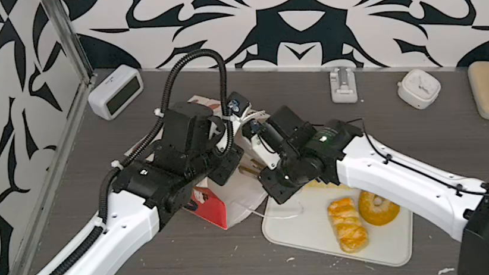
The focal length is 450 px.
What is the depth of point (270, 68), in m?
1.266
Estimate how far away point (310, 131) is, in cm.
68.2
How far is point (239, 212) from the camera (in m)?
0.872
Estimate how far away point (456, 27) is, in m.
1.180
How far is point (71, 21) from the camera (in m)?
1.150
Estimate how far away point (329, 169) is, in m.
0.620
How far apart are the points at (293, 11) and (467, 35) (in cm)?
46.4
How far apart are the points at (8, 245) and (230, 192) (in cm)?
47.1
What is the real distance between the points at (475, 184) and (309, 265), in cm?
45.8
